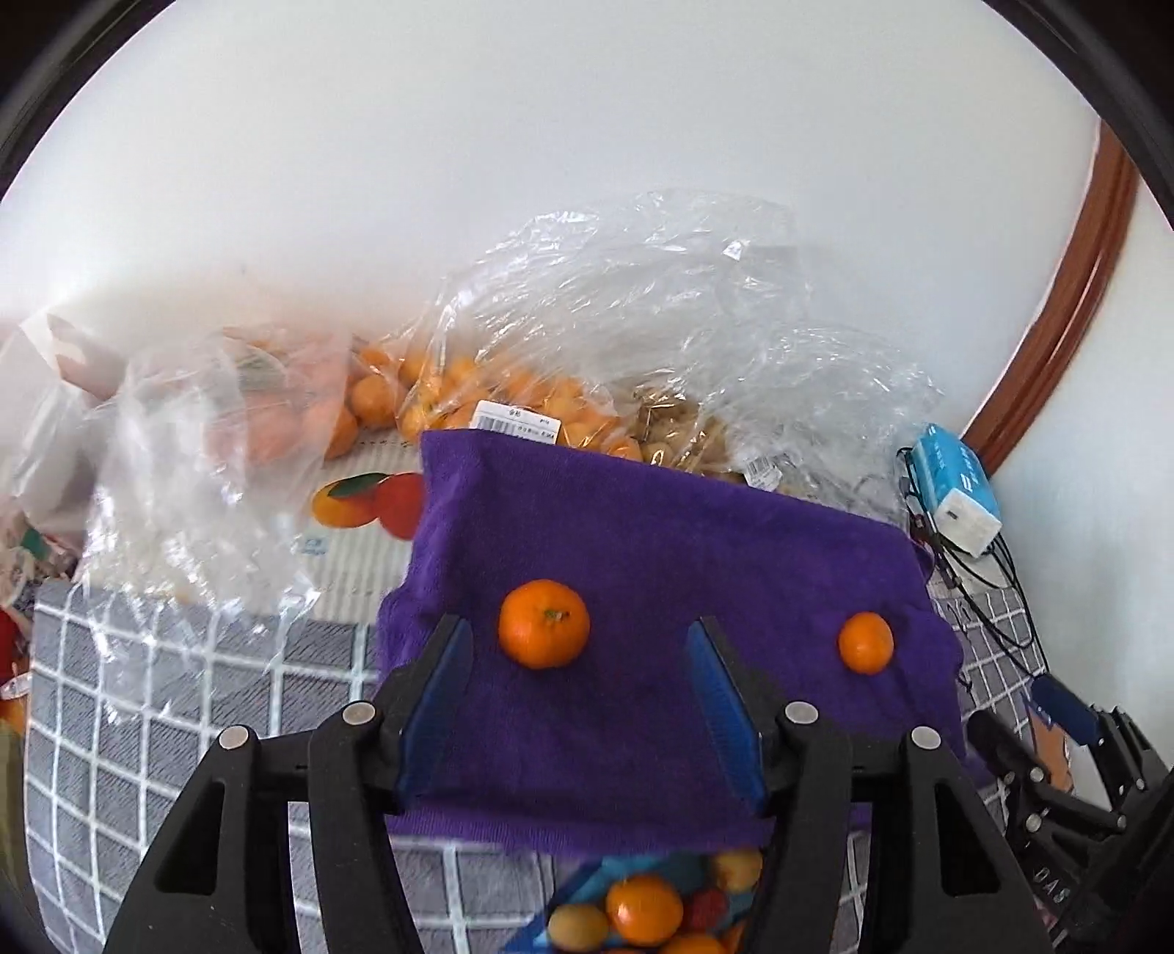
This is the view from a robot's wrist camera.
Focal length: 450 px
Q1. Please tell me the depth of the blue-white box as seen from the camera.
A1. 33.7 centimeters.

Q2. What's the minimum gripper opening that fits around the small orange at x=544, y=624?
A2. 4.1 centimeters.

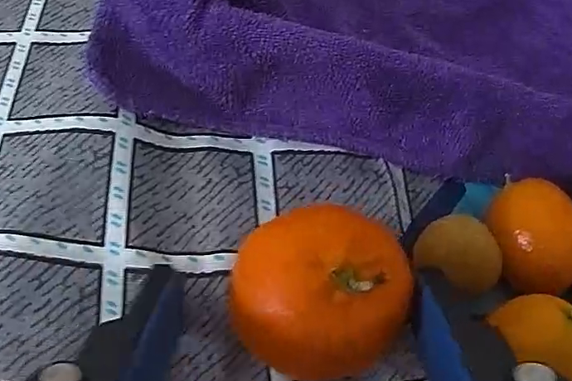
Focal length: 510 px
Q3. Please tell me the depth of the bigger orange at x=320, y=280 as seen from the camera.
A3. 10.0 centimeters.

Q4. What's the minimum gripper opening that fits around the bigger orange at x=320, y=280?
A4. 3.8 centimeters.

